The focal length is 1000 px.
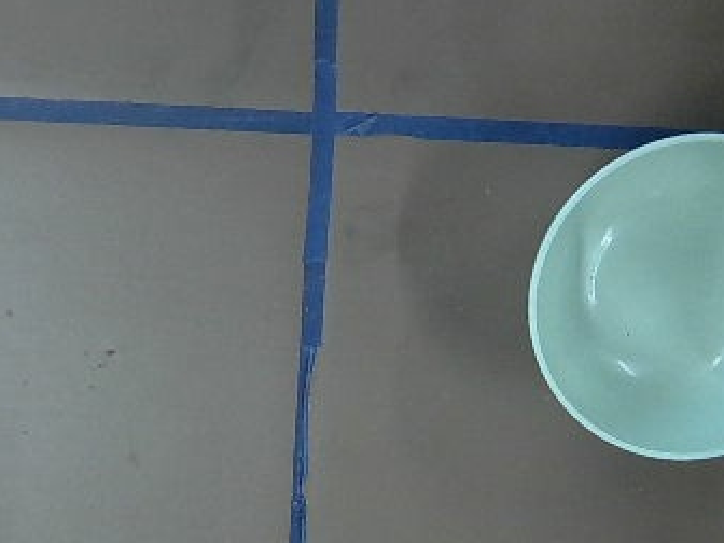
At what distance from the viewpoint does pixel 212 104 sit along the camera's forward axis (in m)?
0.451

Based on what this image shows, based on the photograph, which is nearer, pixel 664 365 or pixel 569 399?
pixel 569 399

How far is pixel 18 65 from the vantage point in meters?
0.446

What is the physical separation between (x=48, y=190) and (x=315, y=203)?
122 mm

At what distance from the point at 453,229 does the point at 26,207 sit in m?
0.195

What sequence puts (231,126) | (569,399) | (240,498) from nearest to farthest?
1. (569,399)
2. (231,126)
3. (240,498)

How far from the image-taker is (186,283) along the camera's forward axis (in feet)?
1.522

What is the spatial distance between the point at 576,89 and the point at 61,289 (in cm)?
25.1

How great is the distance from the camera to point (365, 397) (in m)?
0.476

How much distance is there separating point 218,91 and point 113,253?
0.088 metres

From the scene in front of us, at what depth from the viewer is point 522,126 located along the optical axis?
45.8cm

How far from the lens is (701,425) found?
17.33 inches

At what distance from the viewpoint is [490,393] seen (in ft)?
1.567

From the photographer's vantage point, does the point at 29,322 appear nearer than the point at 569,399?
No

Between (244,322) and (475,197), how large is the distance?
0.397ft

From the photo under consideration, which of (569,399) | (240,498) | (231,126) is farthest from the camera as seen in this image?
(240,498)

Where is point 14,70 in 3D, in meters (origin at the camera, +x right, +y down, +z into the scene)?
(-0.154, -0.089, 0.446)

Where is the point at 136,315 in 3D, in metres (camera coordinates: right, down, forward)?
(-0.105, 0.021, 0.466)

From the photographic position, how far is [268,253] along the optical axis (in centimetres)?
46.3

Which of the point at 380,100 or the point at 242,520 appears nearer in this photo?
the point at 380,100

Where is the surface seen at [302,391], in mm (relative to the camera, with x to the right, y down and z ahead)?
(-28, 57, 475)

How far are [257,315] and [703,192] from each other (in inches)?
8.14

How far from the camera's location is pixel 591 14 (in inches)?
17.74
